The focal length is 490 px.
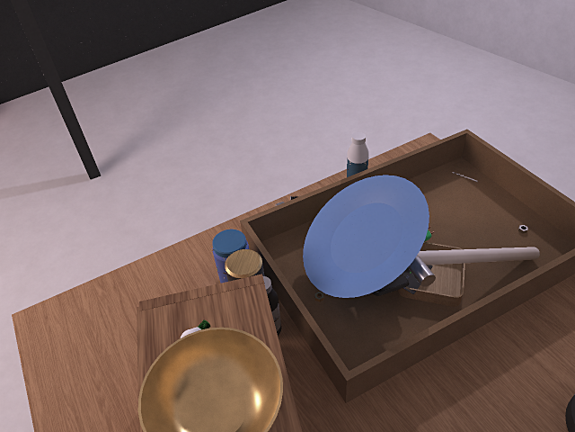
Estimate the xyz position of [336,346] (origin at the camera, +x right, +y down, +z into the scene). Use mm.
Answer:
(86, 228, 856)

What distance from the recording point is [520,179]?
1064mm

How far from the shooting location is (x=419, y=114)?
104.17 inches

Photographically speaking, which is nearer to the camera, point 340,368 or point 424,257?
point 340,368

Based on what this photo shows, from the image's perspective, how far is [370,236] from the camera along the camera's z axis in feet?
2.92

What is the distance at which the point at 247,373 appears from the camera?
60.7 centimetres

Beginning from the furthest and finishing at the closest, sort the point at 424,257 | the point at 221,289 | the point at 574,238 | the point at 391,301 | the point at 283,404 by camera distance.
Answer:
the point at 574,238, the point at 391,301, the point at 424,257, the point at 221,289, the point at 283,404

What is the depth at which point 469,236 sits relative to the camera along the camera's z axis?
3.352 feet

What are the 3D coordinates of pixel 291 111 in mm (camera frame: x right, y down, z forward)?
(23, -591, 2751)

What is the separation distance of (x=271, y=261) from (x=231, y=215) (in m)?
1.28

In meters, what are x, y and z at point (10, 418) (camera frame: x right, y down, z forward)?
(-0.884, 0.646, 1.555)

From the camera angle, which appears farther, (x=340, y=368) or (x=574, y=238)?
(x=574, y=238)

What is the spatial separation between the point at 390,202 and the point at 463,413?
0.37 meters

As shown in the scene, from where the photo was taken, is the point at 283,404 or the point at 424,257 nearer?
the point at 283,404

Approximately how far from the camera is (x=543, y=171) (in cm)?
225.0

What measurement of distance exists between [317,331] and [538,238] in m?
0.53

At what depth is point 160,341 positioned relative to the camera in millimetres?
665

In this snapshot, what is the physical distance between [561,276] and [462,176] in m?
0.34

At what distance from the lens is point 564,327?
0.86m

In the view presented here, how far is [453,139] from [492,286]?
387 mm

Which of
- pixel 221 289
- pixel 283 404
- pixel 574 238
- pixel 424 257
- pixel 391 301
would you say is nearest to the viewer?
pixel 283 404

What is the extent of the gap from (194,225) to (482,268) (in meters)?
1.42

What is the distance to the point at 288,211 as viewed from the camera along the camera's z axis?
1030mm
